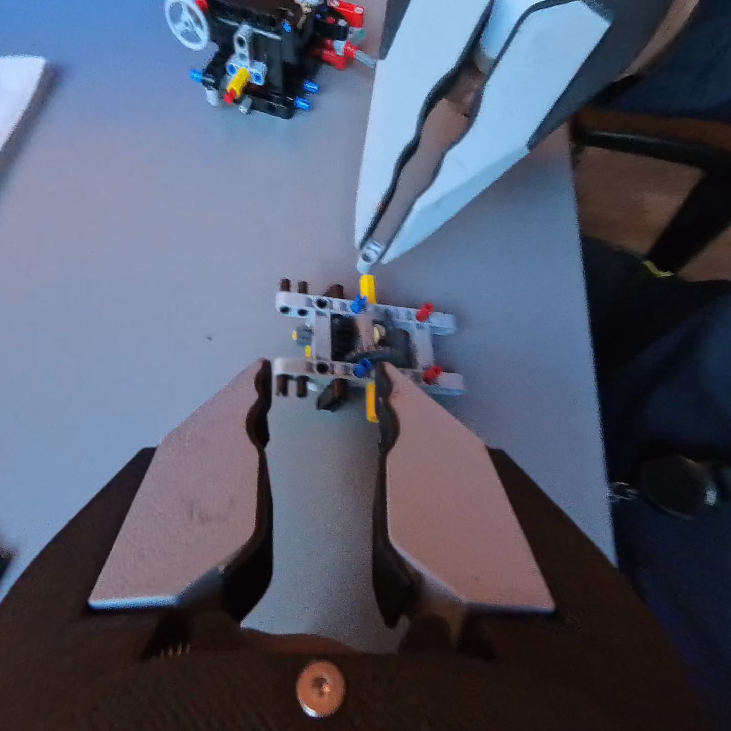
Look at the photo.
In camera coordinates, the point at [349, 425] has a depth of 18.7 centimeters.
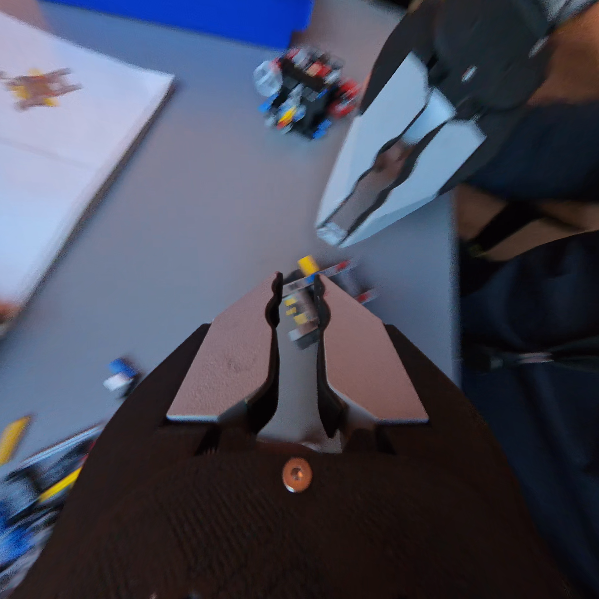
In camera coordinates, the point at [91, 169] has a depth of 20.6 centimeters.
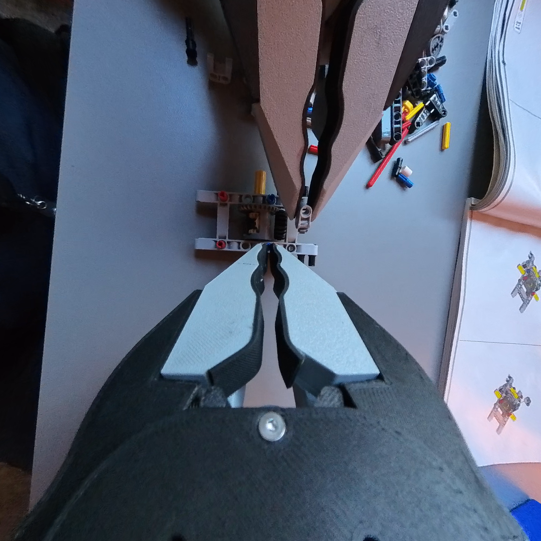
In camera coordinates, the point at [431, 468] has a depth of 4.4 centimeters.
